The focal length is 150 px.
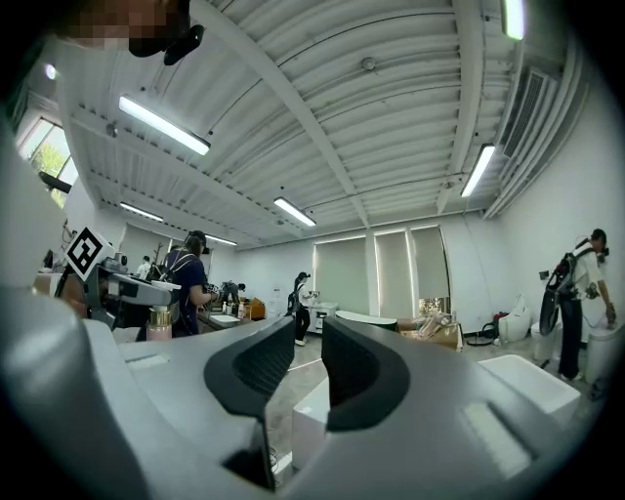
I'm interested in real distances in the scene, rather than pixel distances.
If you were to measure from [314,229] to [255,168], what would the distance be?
2.681 meters

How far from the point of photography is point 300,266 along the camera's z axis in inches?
184.16

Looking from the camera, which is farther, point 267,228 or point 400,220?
point 267,228

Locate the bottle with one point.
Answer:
[159,322]

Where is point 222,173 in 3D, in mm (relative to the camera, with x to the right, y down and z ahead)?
(-1591, -1277, 2337)

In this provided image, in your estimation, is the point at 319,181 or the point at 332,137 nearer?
the point at 332,137

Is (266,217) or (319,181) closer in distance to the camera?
(319,181)

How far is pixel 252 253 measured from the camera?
5486mm

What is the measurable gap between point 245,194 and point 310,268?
9.010 feet

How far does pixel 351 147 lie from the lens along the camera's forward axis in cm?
187.6

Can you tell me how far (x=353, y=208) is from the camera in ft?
11.315

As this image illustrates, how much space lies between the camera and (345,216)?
151.41 inches

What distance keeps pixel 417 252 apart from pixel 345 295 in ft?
7.129

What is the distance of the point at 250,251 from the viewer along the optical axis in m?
5.509

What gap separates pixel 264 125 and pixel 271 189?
1.386 metres

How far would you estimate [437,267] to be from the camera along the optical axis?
2836 millimetres

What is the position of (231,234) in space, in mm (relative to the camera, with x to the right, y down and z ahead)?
(-2761, -289, 4942)

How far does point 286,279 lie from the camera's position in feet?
15.577
